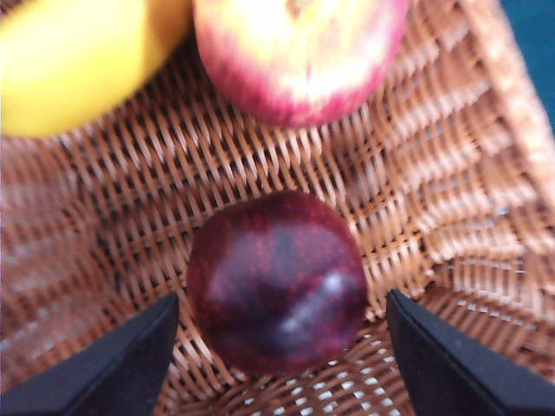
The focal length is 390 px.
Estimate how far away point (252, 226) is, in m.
0.118
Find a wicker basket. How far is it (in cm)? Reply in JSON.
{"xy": [438, 172], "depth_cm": 16.1}
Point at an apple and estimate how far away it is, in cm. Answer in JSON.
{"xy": [276, 282], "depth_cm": 11.1}
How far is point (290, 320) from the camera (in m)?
0.112
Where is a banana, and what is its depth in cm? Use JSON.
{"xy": [75, 56], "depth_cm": 11.9}
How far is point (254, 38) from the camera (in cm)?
11.4
